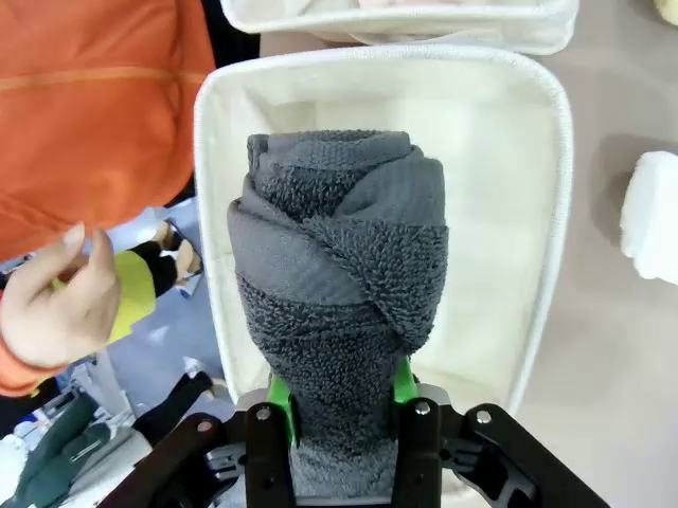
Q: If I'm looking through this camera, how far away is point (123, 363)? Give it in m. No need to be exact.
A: About 2.75m
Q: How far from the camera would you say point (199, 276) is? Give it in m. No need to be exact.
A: About 1.88m
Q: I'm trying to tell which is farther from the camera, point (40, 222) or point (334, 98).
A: Point (40, 222)
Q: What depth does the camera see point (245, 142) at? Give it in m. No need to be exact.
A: About 0.26m
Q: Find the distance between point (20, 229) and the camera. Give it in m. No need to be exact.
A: About 0.32m
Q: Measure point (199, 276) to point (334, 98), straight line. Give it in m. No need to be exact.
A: About 1.76m
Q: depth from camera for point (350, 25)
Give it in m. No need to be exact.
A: About 0.20m
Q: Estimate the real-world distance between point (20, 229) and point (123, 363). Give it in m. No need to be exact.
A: About 2.95m
